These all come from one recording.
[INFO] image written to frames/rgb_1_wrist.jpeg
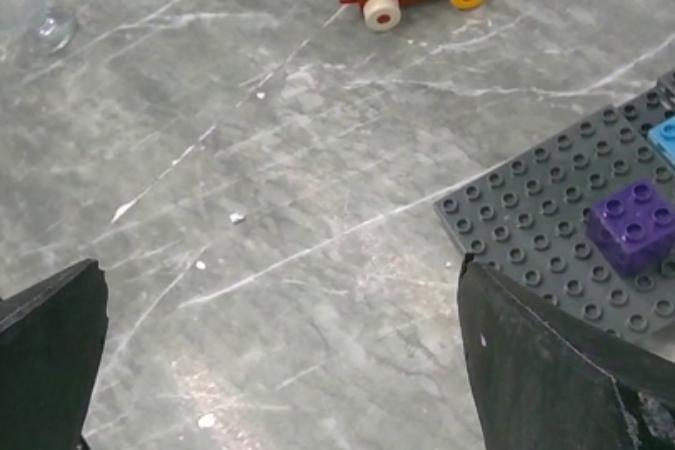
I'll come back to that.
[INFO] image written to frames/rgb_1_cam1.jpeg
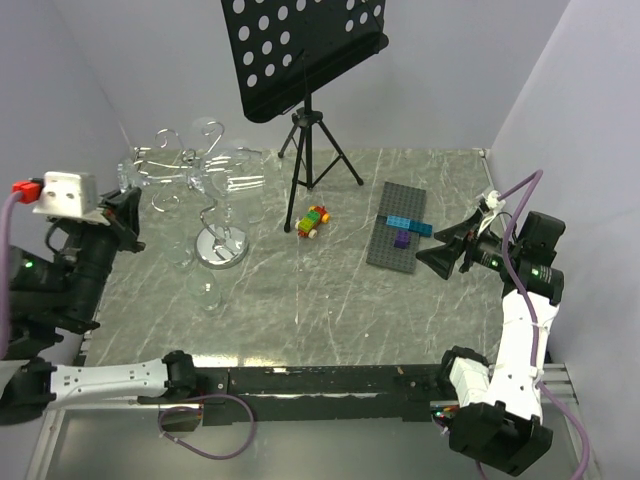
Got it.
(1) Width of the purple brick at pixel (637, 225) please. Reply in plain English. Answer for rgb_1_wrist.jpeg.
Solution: The purple brick at pixel (637, 225) is roughly 1.6 in across.
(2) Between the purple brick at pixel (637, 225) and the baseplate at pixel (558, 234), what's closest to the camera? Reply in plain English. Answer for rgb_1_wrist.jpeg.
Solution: Of the purple brick at pixel (637, 225) and the baseplate at pixel (558, 234), the shallower in depth is the purple brick.
